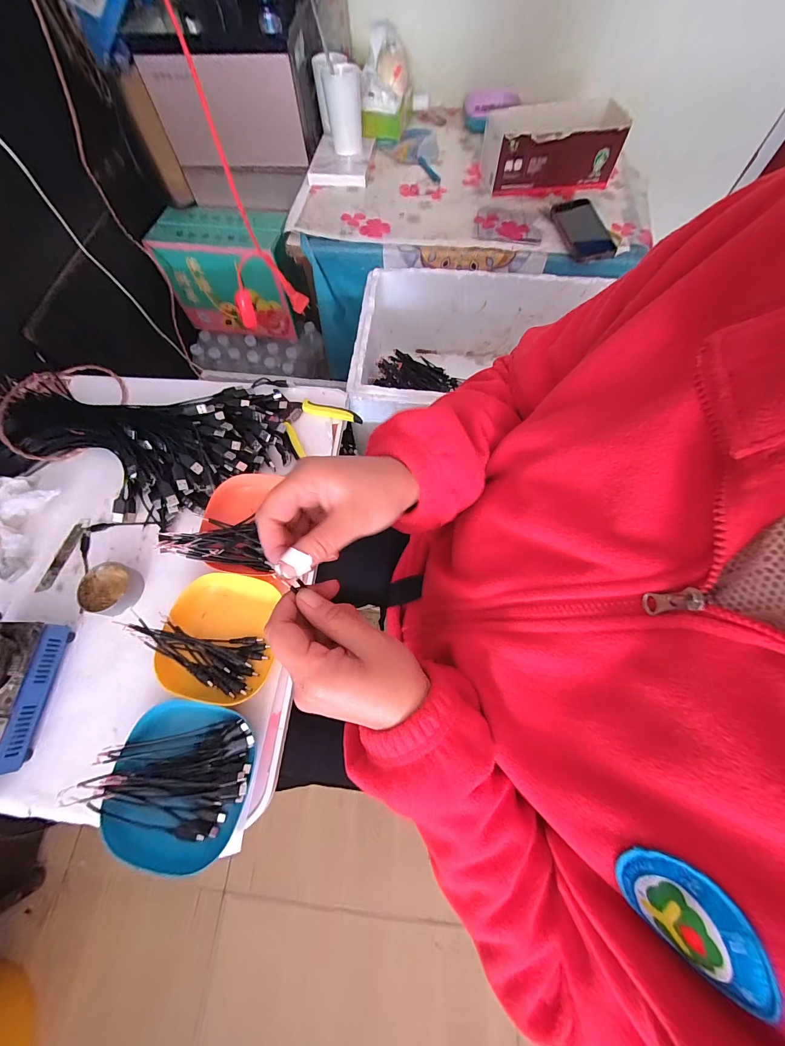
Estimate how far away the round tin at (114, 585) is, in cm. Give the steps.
Endpoints: (77, 588), (143, 588)
True size ≈ 8.5 cm
Size in the image = 143 − 77 = 66 px
Focal length ≈ 350 px
Distance = focal length × true size / size in the image = 350 × 8.5 / 66 = 45.1 cm
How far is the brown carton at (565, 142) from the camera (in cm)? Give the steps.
Endpoints: (481, 153), (624, 145)
True size ≈ 29.6 cm
Size in the image = √((624 − 481)² + (153 − 145)²) = 143 px
Distance = focal length × true size / size in the image = 350 × 29.6 / 143 = 72.4 cm
